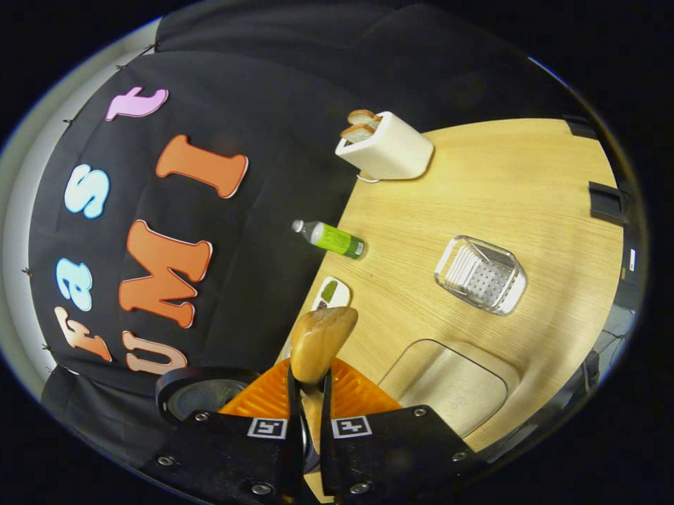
More than 70 centimetres between the camera and the surface at 420,141?
no
Based on this photo, what's the distance between the surface at 376,139 and the surface at 390,124 in centimeters? A rough figure will do. Say it as you would aloud.
five centimetres
What's the range from the camera to the surface at 218,240 in centimeters? A rough figure will do. Say it as you would aloud.
sixty-five centimetres
Relative to the surface at 390,124, how far back does the surface at 347,189 sit in centimeters? A rough figure will do. Say it as you would aloud.
forty-four centimetres
Give the depth of the surface at 376,139 relative to the camera. Give it in centimeters. A rough figure will do. Say it as you would aloud.
thirty-nine centimetres
